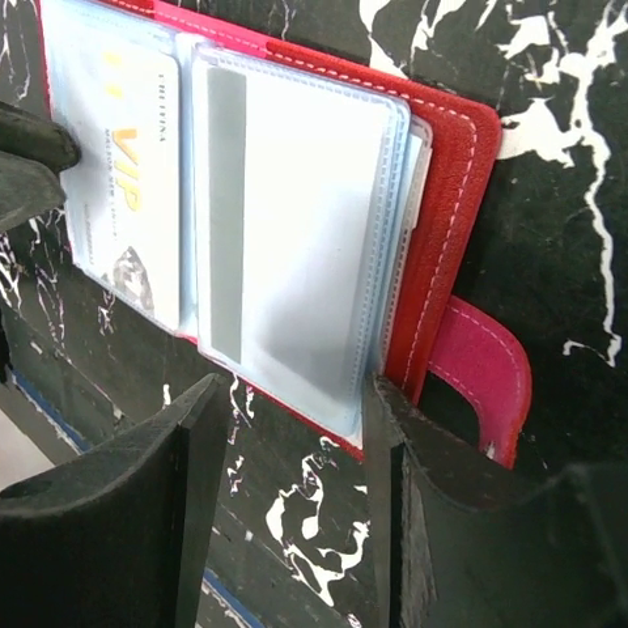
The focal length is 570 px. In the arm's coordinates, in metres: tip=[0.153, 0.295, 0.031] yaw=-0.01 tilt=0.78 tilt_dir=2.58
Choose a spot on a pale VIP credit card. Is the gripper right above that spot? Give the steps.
Pale VIP credit card: at (118, 111)
Where the gripper would land: (313, 372)
Error right in the image ≈ -0.072 m
Error up in the image ≈ 0.062 m
Image right, in the arm's axes = (cos(yaw), sin(yaw)) = (cos(-0.01), sin(-0.01)) = (1.000, -0.010)
Image up, in the arm's axes = (-sin(yaw), cos(yaw)) = (0.010, 1.000)
Move = error right * image right + error up * image up = -0.072 * (1.000, -0.010) + 0.062 * (0.010, 1.000) = (-0.071, 0.063) m
Target = tip + move = (0.153, 0.295) + (-0.071, 0.063) = (0.082, 0.358) m
Length of the move = sqrt((-0.071)^2 + 0.063^2) = 0.095 m
Lined up (within 0.02 m)? 0.095 >= 0.02, so no
